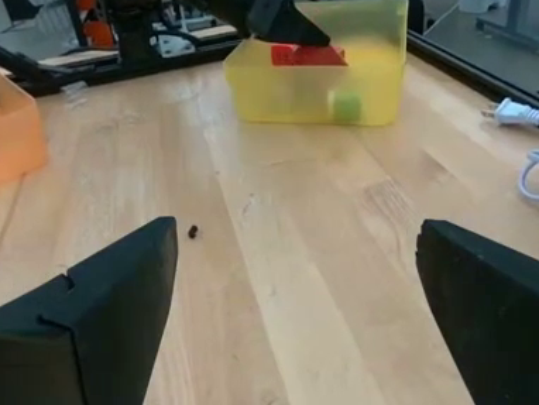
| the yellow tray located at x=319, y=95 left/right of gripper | right |
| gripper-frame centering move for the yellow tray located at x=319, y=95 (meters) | right: 0.06 and down: 0.05 |
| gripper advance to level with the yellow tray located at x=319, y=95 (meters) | 0.36 |
